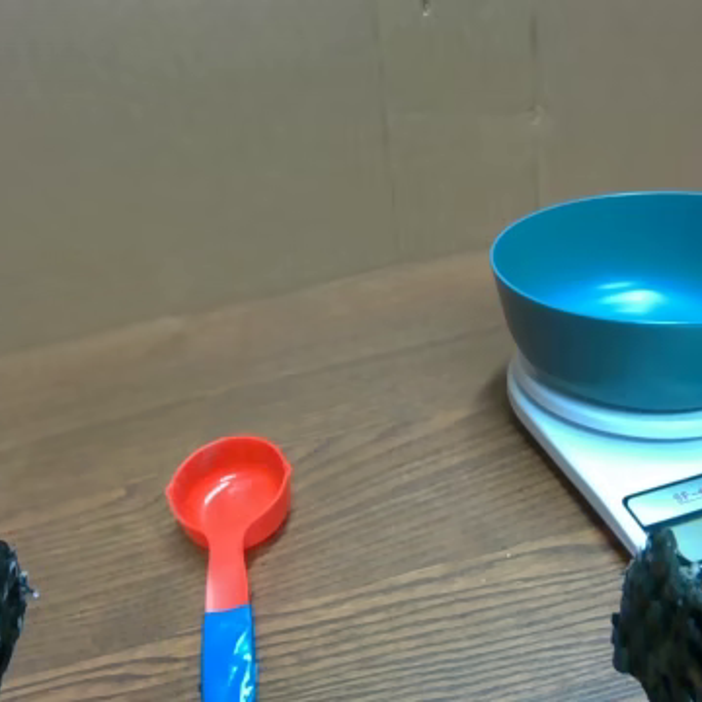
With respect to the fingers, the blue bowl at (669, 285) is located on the right.
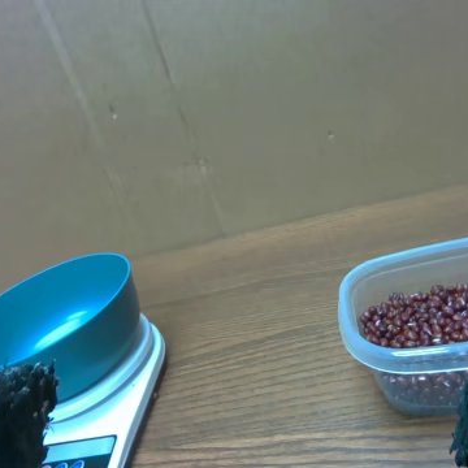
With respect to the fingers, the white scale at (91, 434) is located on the left.
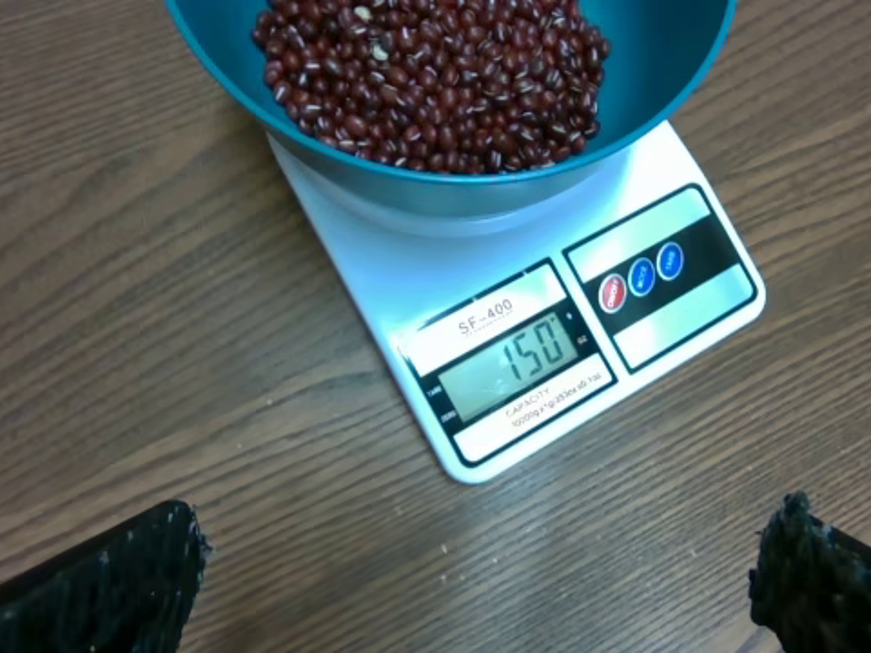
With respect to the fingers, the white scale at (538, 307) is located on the right.
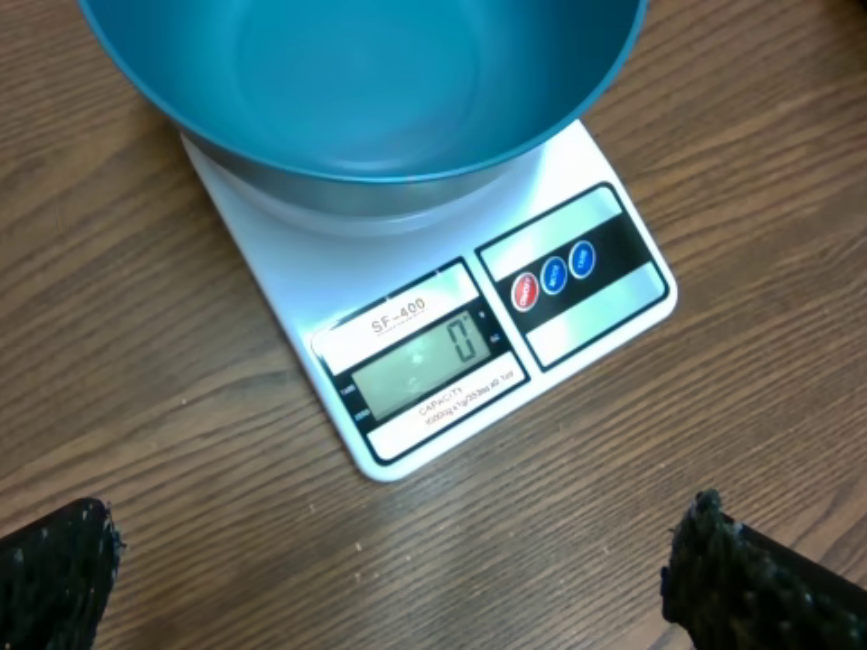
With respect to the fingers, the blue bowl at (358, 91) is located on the left.
